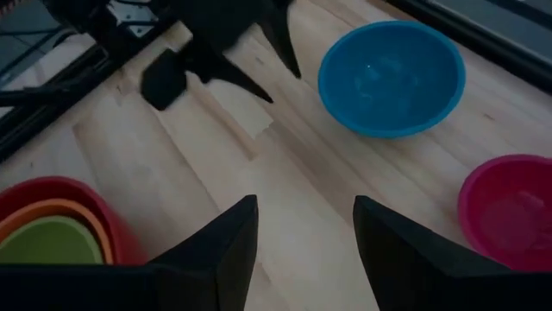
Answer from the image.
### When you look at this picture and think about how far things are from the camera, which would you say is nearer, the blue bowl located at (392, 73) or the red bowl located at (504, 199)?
That's the red bowl.

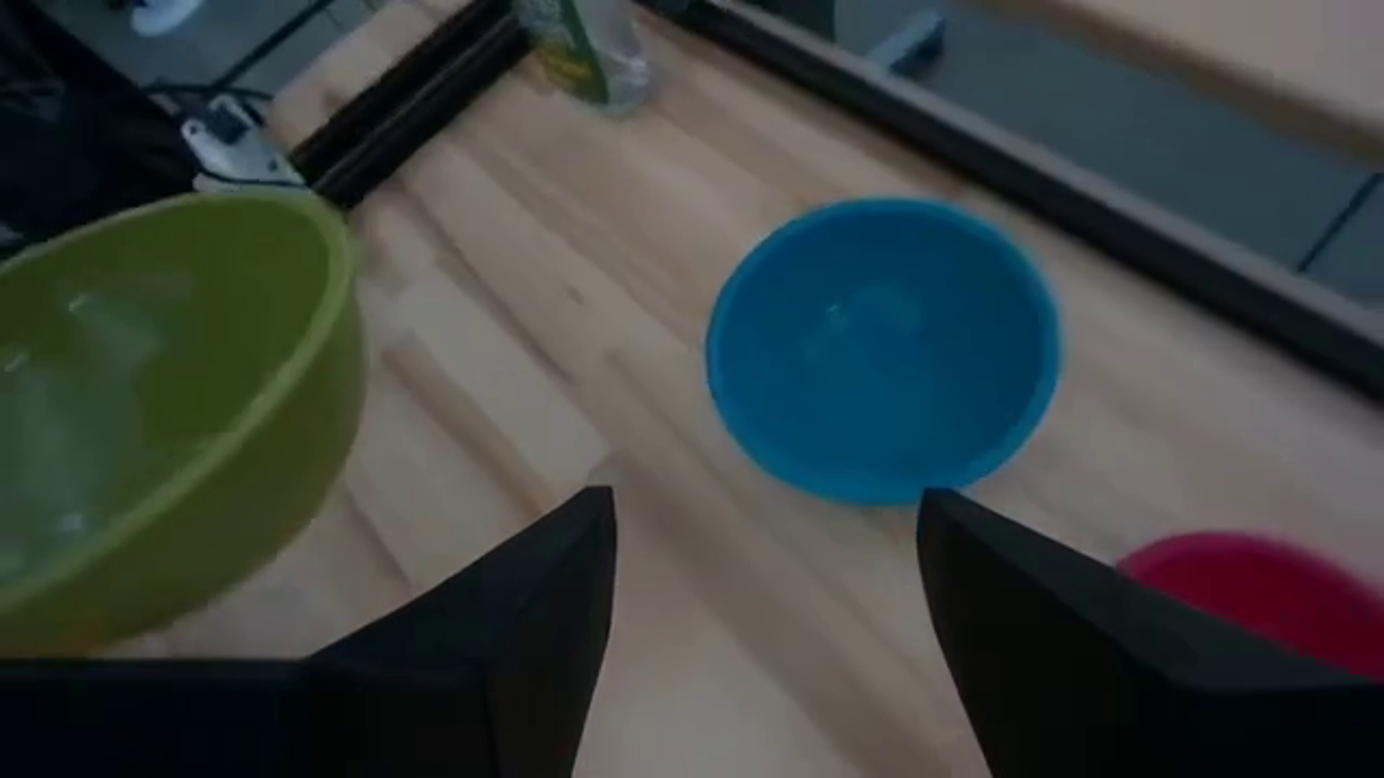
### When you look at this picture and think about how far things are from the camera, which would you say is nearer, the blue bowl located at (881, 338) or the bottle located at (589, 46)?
That's the blue bowl.

